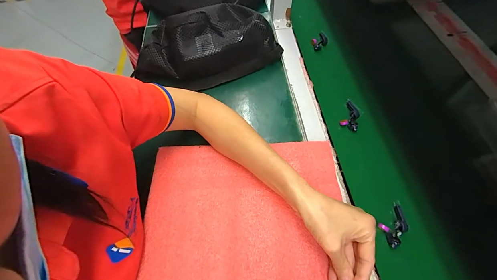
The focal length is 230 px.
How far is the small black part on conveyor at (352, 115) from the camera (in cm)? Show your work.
Opposite edges: (350, 100), (342, 126)
True size ≈ 4.5 cm
Size in pixels = sqrt((350 - 342)^2 + (126 - 100)^2) = 27 px
Distance = focal length * true size / size in pixels = 230 * 4.5 / 27 = 38.3 cm
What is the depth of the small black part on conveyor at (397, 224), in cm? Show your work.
Opposite edges: (398, 201), (393, 248)
True size ≈ 6.1 cm
Size in pixels = sqrt((398 - 393)^2 + (248 - 201)^2) = 47 px
Distance = focal length * true size / size in pixels = 230 * 6.1 / 47 = 29.9 cm
